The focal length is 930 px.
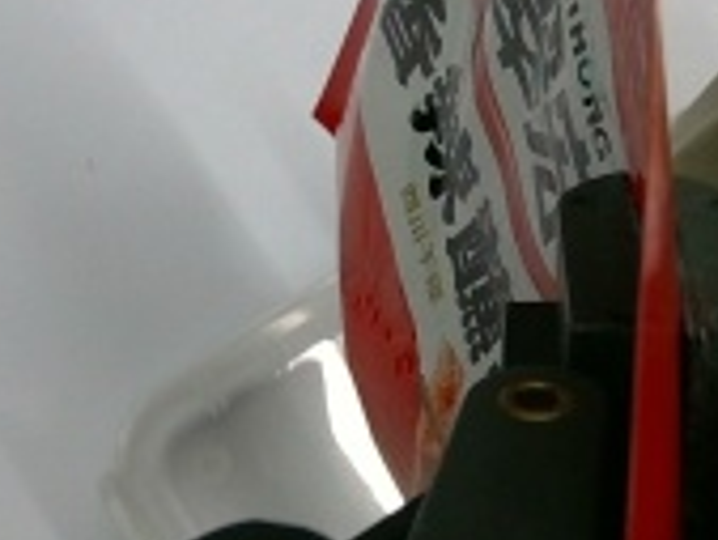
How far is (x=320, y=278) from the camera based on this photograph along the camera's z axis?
378 millimetres

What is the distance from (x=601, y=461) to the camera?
6.6 centimetres

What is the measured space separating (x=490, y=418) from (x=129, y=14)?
0.358 meters

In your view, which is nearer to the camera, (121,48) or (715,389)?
(715,389)

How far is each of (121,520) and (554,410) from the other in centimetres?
29.8

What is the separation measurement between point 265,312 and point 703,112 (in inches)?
7.15

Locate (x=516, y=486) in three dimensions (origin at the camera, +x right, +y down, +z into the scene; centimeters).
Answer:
(1.1, 1.5, 6.3)

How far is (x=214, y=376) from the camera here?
363 mm

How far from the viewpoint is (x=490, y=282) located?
0.171 metres

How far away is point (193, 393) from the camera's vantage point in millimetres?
360

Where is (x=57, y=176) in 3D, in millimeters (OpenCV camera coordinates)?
(-109, -36, 373)

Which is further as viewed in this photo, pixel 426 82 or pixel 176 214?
pixel 176 214

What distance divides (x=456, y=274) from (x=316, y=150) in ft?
0.706

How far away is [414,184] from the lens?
20.1 cm

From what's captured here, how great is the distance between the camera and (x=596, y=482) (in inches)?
2.48

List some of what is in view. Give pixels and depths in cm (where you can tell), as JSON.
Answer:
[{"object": "tub", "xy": [244, 427], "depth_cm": 36.0}, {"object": "film", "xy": [533, 36]}]

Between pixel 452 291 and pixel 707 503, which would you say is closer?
pixel 707 503

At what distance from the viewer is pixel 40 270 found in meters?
0.363
